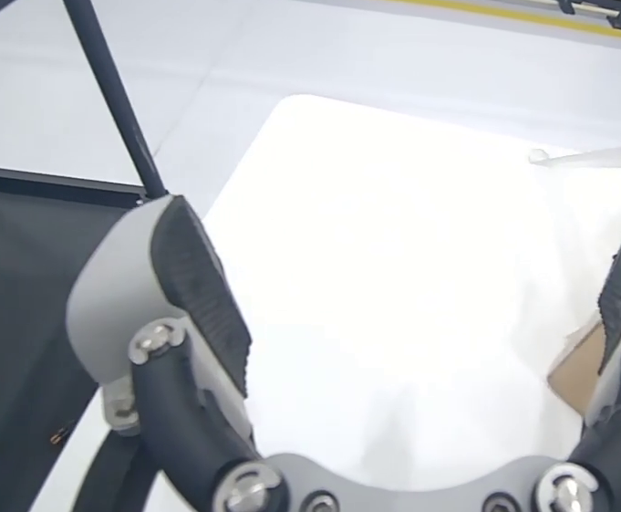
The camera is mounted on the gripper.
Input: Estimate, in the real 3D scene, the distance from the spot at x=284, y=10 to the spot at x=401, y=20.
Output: Roughly 0.516 meters in a straight line.
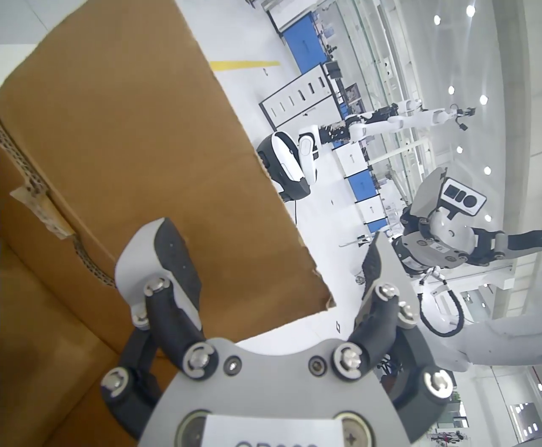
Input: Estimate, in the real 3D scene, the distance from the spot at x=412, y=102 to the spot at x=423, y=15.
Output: Roughly 6.030 meters in a straight line.
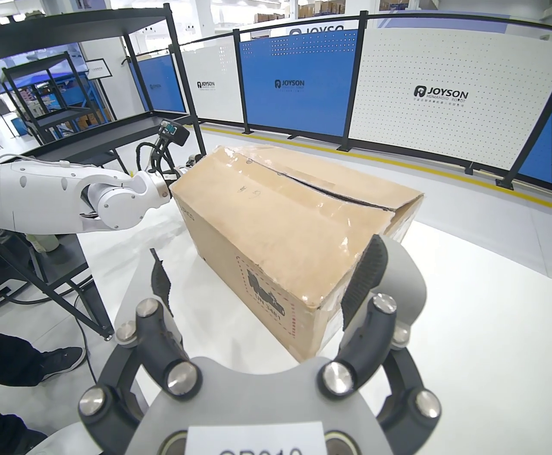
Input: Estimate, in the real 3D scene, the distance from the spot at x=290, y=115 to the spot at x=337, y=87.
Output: Roughly 0.668 meters in a straight line.
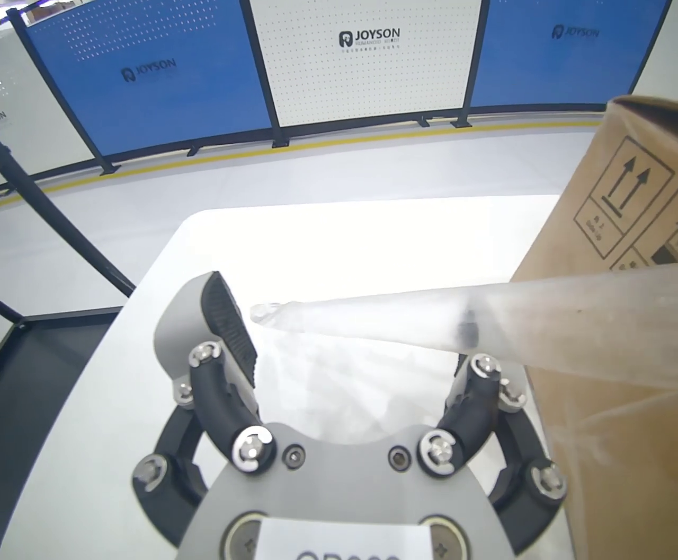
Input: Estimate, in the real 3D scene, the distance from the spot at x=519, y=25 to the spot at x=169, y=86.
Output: Roughly 2.407 meters in a straight line.
